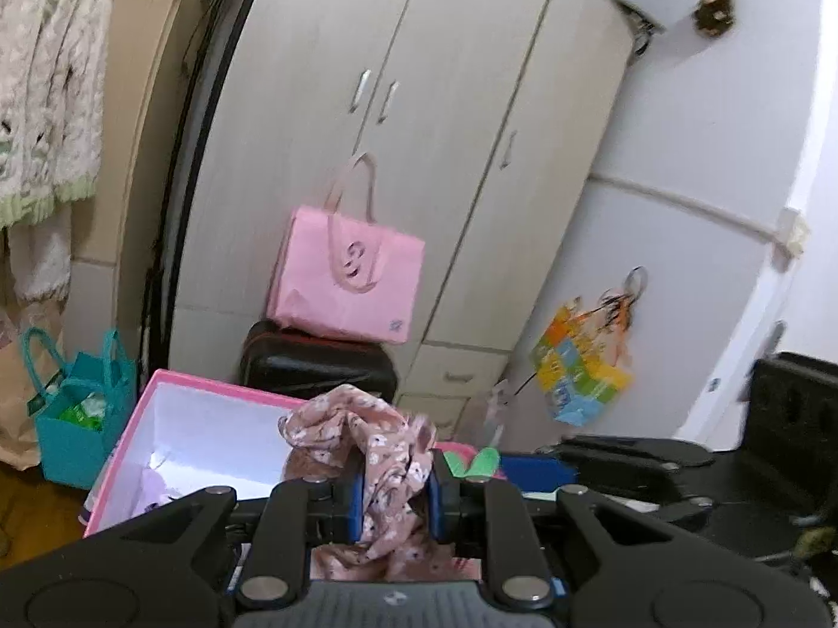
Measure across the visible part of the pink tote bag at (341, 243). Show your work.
Actual span ≈ 31.3 cm
Opposite edges: (288, 234), (422, 259)
Span in the image = √((422 − 288)² + (259 − 234)²) = 136 px
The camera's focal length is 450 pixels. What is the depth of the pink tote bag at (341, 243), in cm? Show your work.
Distance = focal length × actual span ÷ span in the image = 450 × 31.3 ÷ 136 = 103.6 cm
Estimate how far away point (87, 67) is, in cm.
59.6
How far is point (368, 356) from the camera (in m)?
1.034
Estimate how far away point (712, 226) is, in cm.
79.3
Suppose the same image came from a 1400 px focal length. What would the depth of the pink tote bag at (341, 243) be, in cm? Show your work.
Distance = focal length × actual span ÷ span in the image = 1400 × 31.3 ÷ 136 = 322.2 cm
